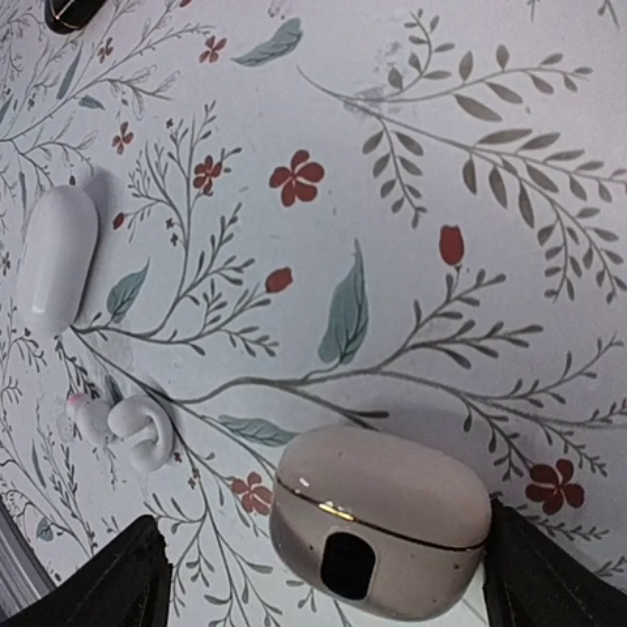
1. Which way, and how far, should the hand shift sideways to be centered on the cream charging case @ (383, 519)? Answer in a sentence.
The left/right displacement of the cream charging case @ (383, 519) relative to the tool tip is 1.2 cm to the right.
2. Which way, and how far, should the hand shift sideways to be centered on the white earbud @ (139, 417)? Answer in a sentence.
The left/right displacement of the white earbud @ (139, 417) relative to the tool tip is 6.4 cm to the left.
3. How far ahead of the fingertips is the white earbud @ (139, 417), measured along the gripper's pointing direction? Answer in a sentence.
The along-axis distance from the fingertips to the white earbud @ (139, 417) works out to 5.2 cm.
